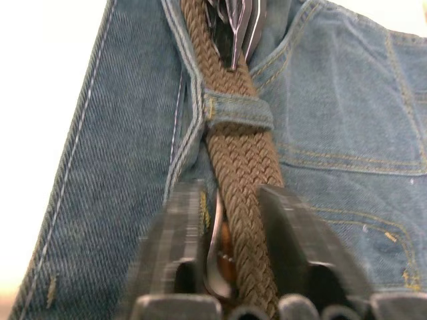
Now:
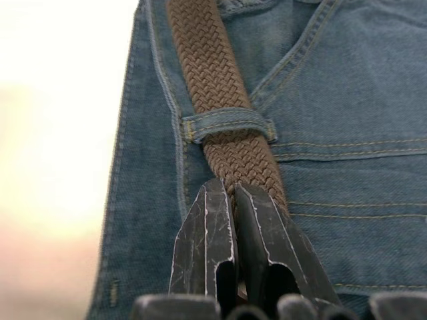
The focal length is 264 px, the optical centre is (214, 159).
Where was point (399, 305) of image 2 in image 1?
on the gripper
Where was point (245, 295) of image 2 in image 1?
on the gripper
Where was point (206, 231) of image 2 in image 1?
moved
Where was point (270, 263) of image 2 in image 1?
on the gripper
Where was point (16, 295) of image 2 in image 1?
out of view
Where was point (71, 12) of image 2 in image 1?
out of view
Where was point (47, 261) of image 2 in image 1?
out of view
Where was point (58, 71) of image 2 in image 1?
out of view
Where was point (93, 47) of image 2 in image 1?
out of view
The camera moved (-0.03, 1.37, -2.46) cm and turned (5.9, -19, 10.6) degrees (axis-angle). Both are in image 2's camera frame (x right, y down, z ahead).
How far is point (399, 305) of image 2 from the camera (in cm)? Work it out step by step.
Match in image 1: it moves with the camera, so can't triangulate
Depth by eye ≈ 5.0 cm
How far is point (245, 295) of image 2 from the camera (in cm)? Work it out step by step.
Match in image 1: it moves with the camera, so can't triangulate
Depth by eye ≈ 6.8 cm
